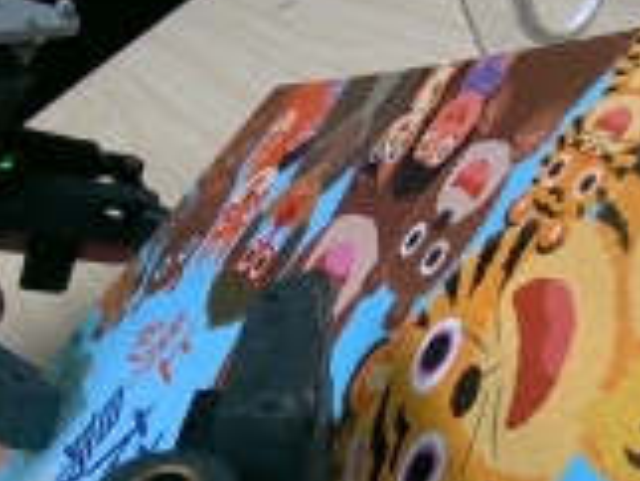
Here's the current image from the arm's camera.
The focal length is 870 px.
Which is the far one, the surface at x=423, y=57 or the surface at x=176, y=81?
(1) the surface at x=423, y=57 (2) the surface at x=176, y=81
2
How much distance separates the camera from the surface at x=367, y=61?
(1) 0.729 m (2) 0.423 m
2
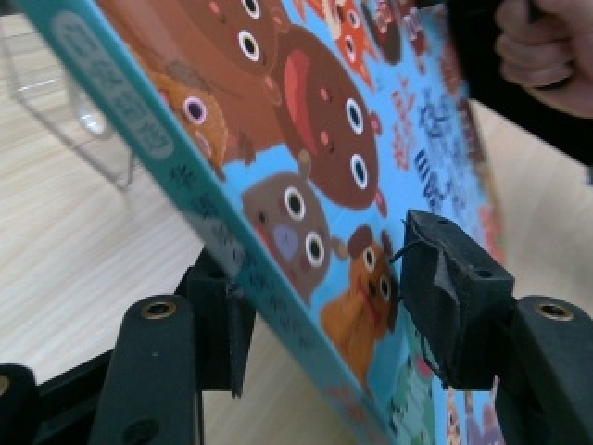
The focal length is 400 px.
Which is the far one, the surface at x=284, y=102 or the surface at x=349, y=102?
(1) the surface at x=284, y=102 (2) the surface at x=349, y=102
2
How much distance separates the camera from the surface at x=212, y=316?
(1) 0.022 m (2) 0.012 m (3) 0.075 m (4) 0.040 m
3
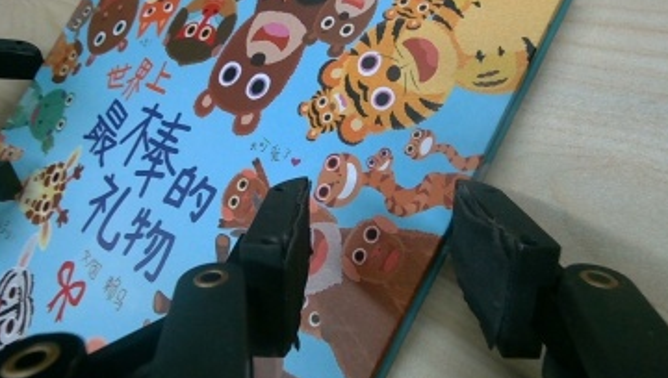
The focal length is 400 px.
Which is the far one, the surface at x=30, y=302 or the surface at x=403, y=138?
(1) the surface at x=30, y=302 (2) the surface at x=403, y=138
1
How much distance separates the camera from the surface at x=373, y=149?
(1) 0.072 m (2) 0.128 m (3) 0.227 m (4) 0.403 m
2
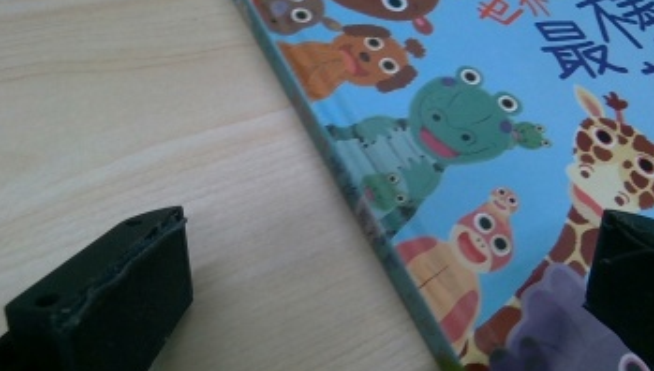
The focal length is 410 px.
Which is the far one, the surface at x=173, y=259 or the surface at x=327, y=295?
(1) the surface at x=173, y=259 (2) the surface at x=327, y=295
2
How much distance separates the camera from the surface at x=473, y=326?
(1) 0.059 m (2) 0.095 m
2
